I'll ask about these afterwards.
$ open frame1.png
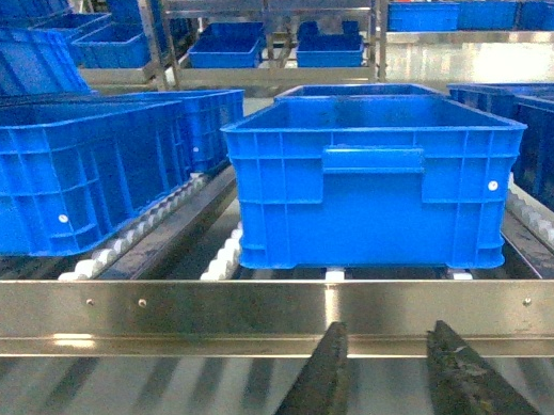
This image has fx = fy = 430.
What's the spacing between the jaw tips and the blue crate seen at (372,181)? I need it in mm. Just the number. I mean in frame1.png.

377

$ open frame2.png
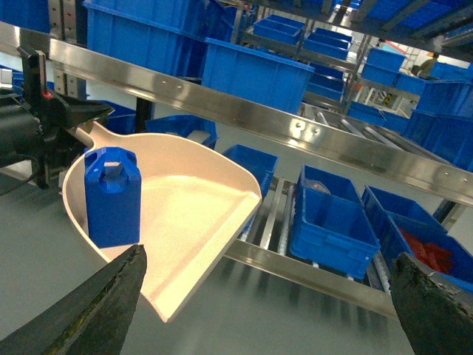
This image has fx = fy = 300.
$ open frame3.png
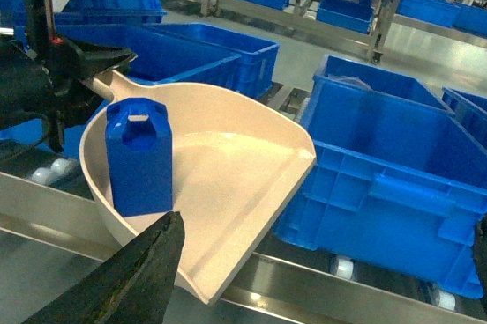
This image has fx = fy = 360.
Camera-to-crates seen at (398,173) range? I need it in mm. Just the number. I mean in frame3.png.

441

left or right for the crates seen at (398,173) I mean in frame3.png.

right

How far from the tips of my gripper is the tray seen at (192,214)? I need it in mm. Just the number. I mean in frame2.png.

263

